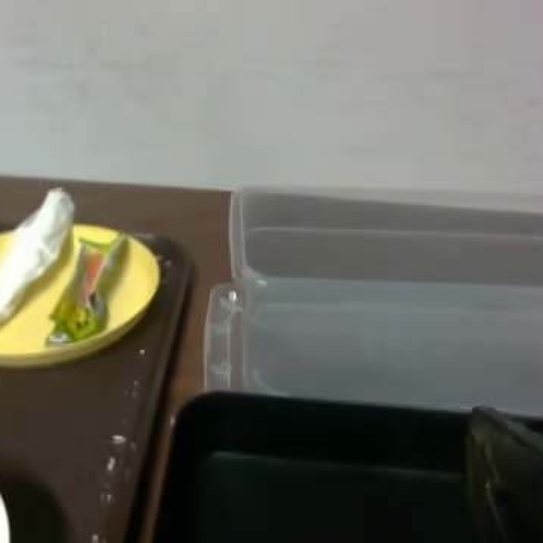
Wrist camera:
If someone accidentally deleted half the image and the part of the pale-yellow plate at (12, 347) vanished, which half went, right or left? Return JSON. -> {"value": "left"}
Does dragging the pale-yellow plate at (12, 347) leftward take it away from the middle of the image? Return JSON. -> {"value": "yes"}
